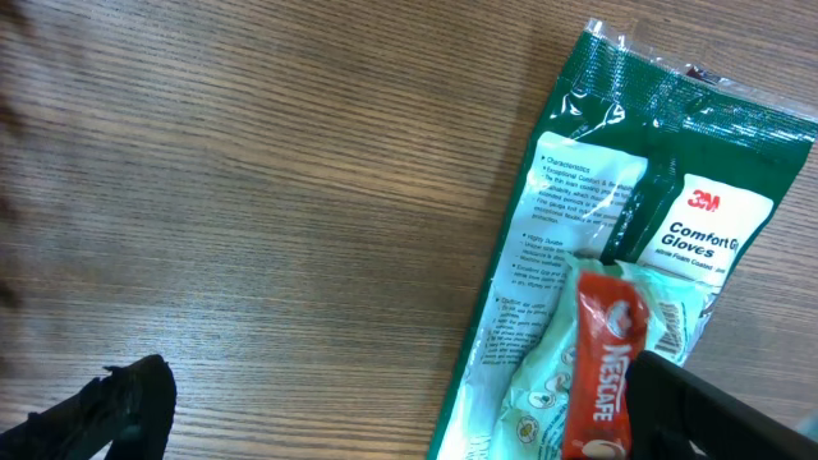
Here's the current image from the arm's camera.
* **forward distance from the fingertips along the gripper's axis to the packet at (666, 157):** 0.111 m
* **the packet at (666, 157) sideways correction:** 0.116 m right
* **Hand cam up/down from the gripper axis for the packet at (666, 157):** up
